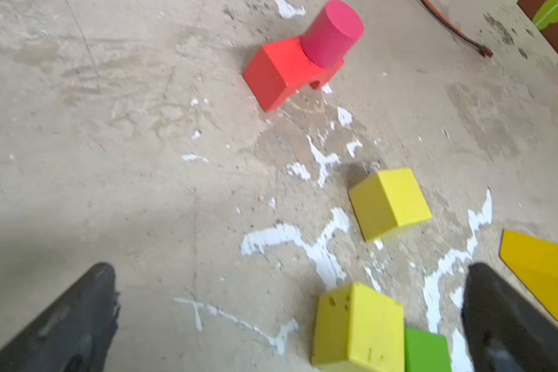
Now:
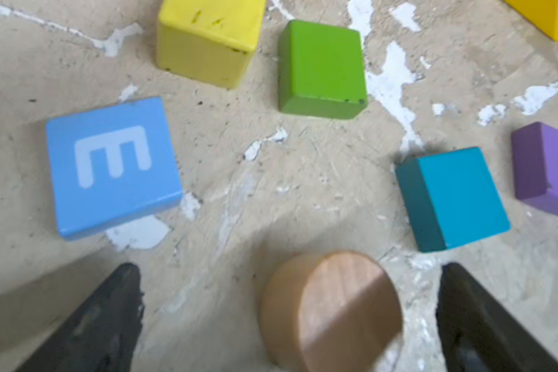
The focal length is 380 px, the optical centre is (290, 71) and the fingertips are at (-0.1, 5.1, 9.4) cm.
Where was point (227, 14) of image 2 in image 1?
[386, 349]
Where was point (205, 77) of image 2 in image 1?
out of view
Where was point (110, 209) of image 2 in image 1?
out of view
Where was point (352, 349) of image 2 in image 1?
out of view
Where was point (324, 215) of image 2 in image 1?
out of view
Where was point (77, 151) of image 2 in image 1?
out of view
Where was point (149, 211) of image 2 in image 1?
out of view
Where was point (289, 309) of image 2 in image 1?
out of view
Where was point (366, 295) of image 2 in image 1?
out of view
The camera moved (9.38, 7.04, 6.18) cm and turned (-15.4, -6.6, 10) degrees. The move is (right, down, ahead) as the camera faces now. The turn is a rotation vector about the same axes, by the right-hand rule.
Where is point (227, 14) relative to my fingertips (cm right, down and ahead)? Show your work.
In image 1: (386, 349)
Lens distortion: small
Corrected for the turn = (386, 349) rotated by (15.4, 6.6, -10) degrees = (452, 202)
Shift in x = 452 - 227 = 225 px
Pixels from centre = 452 - 290 = 162 px
Depth = (focal length * move right - pixels from centre * move ahead) / shift = (380 * 9.38 - 162 * 6.18) / 225 = (3564.4 - 1001.16) / 225 = 2563.24 / 225 = 11.4 cm
Right of the camera = (x - centre x) * depth / focal length = (227 - 290) * 11.4 / 380 = -1.9 cm
Down from the camera = (y - centre y) * depth / focal length = (14 - 71) * 11.4 / 380 = -1.7 cm
From the fingertips = (right, down, depth) - fingertips = (-1.9, -1.7, 11.4) - (-0.1, 5.1, 9.4) = (-1.8, -6.8, 2.0) cm
Would closing now pinch that exact spot? no
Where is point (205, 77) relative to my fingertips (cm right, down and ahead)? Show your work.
In image 1: out of view, so can't triangulate
Estimated depth ~ 13.2 cm
Right of the camera = (x - centre x) * depth / focal length = (205 - 290) * 13.2 / 380 = -3.0 cm
Down from the camera = (y - centre y) * depth / focal length = (77 - 71) * 13.2 / 380 = 0.2 cm
From the fingertips = (right, down, depth) - fingertips = (-3.0, 0.2, 13.2) - (-0.1, 5.1, 9.4) = (-2.9, -4.9, 3.8) cm
Would closing now pinch that exact spot? no
